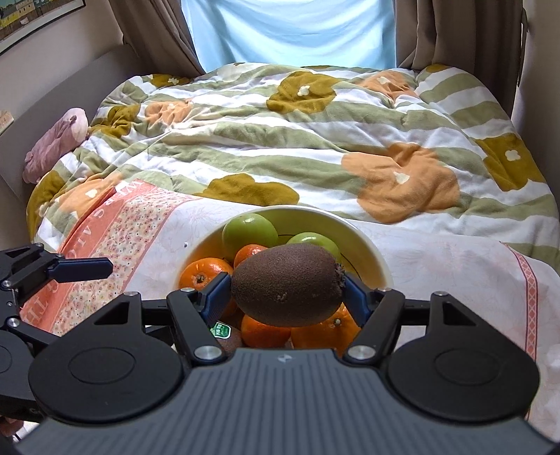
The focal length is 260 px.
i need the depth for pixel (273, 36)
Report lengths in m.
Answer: 1.189 m
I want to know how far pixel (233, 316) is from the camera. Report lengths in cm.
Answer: 20.9 cm
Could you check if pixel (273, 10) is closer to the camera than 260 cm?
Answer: yes
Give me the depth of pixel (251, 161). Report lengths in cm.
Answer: 68.9 cm
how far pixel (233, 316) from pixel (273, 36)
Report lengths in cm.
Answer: 144.8 cm
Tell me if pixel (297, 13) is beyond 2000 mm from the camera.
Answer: no
